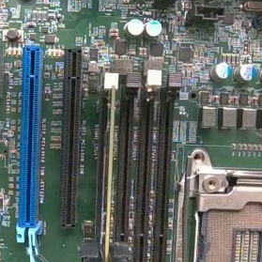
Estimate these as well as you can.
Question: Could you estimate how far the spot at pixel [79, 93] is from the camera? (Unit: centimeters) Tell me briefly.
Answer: The spot at pixel [79, 93] sits 18.5 centimeters from the camera.

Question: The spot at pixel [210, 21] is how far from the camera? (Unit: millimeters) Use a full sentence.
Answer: In this image, the depth of the spot at pixel [210, 21] is roughly 189 millimeters.

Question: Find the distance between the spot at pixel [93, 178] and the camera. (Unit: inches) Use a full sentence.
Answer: Measured from the camera, the spot at pixel [93, 178] is 7.6 inches away.

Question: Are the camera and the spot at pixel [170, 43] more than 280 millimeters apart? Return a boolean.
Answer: False

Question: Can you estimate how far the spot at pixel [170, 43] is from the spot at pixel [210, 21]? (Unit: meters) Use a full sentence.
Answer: A straight line from the spot at pixel [210, 21] to the spot at pixel [170, 43] would be 0.022 meters long.

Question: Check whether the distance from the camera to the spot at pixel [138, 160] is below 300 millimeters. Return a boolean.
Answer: True

